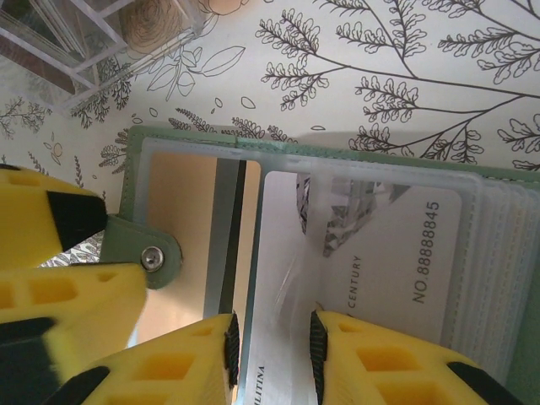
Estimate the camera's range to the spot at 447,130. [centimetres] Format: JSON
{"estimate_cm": 9.3}

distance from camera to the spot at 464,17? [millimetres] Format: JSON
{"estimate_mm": 90}

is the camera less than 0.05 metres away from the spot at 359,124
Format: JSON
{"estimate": false}

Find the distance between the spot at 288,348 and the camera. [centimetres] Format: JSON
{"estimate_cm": 10.0}

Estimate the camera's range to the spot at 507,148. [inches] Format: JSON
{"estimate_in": 3.4}

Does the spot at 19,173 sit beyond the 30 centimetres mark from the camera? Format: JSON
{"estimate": false}

